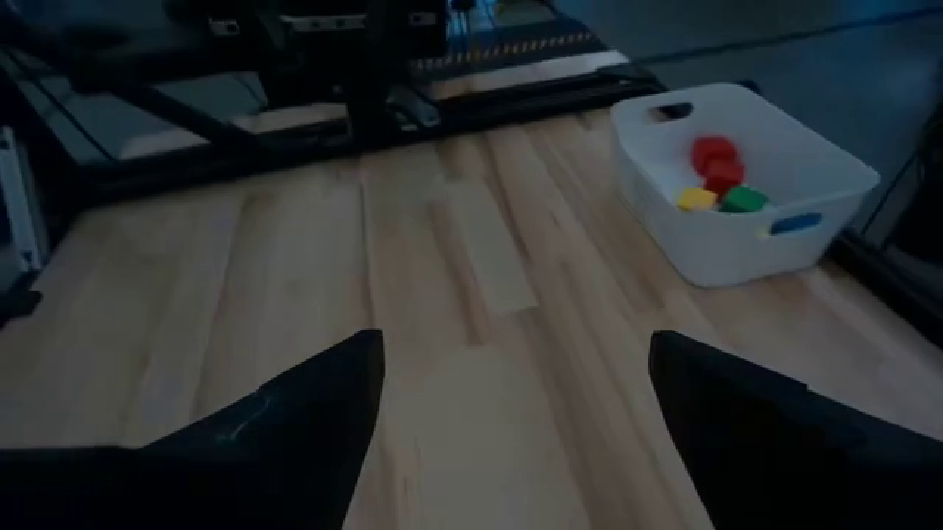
Input: Is a finger opening of 28 cm wide enough for the white plastic bin at pixel column 728, row 249? Reply YES or NO.
Output: YES.
Input: To head to the red block at pixel column 715, row 147, should the white plastic bin at pixel column 728, row 249 move down or up in the image?
Output: Up.
Input: Which way, right or left, should the red block at pixel column 715, row 147 be shifted to be centred horizontally in the image?
Output: Left.
